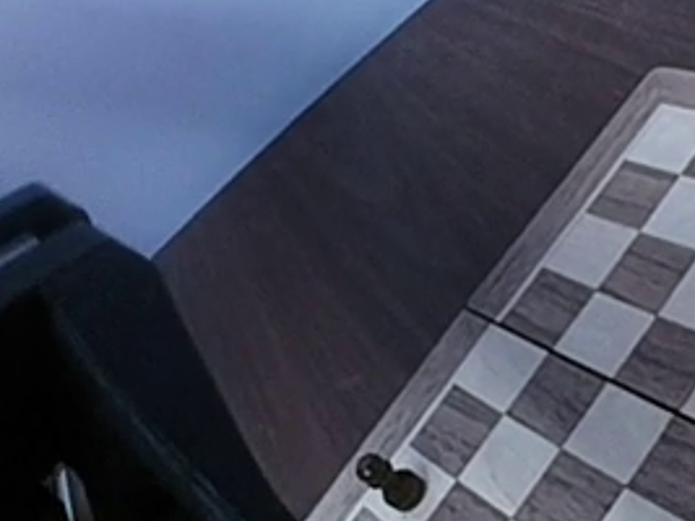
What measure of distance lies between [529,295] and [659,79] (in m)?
0.121

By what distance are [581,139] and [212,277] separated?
0.260 m

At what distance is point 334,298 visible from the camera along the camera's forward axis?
46.9cm

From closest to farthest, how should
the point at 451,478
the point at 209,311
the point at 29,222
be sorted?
the point at 29,222 → the point at 451,478 → the point at 209,311

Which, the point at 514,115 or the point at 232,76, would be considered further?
the point at 232,76

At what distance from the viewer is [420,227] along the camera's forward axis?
45.8cm

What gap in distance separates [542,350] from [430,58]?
0.293 m

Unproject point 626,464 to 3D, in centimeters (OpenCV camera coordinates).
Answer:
(8.8, 6.7, 26.9)

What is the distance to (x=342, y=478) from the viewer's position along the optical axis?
0.351m

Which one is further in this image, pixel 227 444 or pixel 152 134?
pixel 152 134

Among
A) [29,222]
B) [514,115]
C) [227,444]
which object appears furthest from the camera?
[514,115]

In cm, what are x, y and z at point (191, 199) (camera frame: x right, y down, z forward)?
(-12.1, -4.6, 67.5)

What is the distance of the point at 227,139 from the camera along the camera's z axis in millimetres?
662

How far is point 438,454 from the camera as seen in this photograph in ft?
1.064

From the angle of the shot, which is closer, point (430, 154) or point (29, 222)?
point (29, 222)

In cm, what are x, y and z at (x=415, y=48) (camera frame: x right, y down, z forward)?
(4.4, -14.3, 58.5)

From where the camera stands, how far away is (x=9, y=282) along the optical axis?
135mm

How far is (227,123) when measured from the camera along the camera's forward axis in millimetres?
656

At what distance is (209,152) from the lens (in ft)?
2.170

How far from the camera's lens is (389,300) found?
44.0 centimetres

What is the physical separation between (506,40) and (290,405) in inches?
10.02

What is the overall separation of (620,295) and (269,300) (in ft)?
0.801

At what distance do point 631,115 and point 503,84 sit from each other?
13.2 cm
